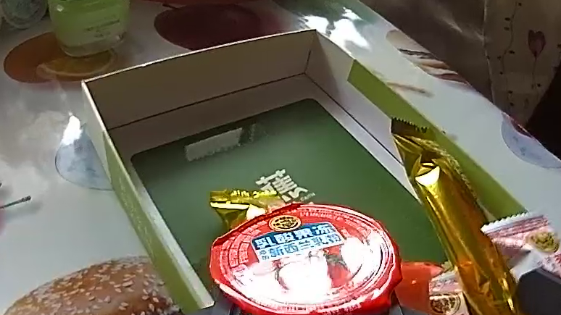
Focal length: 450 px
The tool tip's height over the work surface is 0.052 m.
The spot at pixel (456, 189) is 0.042 m above the work surface.
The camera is 0.167 m above the work surface.
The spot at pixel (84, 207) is 0.000 m above the work surface.
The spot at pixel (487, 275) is 0.035 m above the work surface.
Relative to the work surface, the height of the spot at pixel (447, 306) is 0.020 m.
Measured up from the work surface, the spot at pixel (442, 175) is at 0.042 m.
